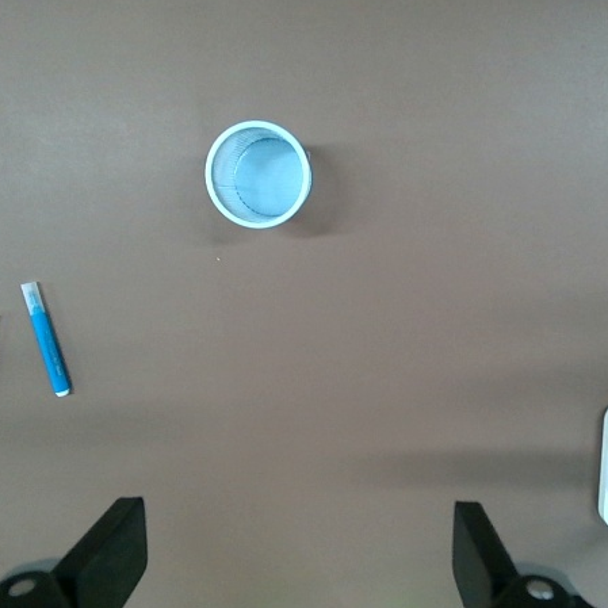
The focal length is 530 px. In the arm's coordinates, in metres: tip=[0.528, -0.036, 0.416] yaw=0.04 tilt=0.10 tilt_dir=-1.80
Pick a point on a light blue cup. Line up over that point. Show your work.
Light blue cup: at (257, 165)
Going straight down, the gripper lands at: (336, 298)
Offset right in the picture ~ -0.079 m
Offset up in the picture ~ 0.138 m
Picture right, in the arm's axes = (cos(yaw), sin(yaw)) = (cos(0.04), sin(0.04)) = (0.999, 0.040)
Picture up, in the arm's axes = (-sin(yaw), cos(yaw)) = (-0.040, 0.999)
Move = offset right * picture right + offset up * picture up = -0.079 * (0.999, 0.040) + 0.138 * (-0.040, 0.999) = (-0.084, 0.135) m
Target = tip + move = (0.528, -0.036) + (-0.084, 0.135) = (0.444, 0.099) m
Distance to move = sqrt((-0.084)**2 + 0.135**2) = 0.159 m
Lined up before the move (within 0.02 m)? 0.159 >= 0.02, so no
